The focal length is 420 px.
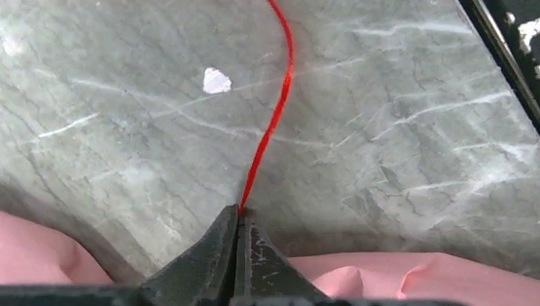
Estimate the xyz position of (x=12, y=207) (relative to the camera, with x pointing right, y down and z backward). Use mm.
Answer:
(-116, 24, -183)

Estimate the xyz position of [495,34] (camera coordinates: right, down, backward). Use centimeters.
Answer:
(6.2, -3.2, -11.8)

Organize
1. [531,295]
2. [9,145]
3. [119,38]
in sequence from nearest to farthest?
[531,295] → [119,38] → [9,145]

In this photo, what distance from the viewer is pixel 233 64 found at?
138 millimetres

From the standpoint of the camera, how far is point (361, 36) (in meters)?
0.13

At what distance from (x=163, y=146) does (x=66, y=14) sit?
0.06 m

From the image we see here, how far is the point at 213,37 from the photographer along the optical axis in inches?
5.37

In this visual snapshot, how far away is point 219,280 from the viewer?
8.3cm

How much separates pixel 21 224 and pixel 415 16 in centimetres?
16.8

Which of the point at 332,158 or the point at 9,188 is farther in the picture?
the point at 9,188

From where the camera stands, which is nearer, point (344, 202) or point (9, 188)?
point (344, 202)

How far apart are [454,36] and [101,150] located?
0.13 m

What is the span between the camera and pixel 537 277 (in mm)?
138

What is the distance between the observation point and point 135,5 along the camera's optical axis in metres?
0.14

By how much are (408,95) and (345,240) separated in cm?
5.5

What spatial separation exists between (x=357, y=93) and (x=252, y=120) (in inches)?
1.41

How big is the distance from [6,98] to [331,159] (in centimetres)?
13.0

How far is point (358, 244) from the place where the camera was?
14.9 centimetres

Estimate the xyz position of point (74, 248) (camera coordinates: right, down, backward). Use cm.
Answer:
(-8.3, 4.1, -17.5)

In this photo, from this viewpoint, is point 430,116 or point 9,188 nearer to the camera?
point 430,116

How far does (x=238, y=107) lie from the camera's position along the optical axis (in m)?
0.14

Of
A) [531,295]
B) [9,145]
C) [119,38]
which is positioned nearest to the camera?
[531,295]

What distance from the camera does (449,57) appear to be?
0.401 ft
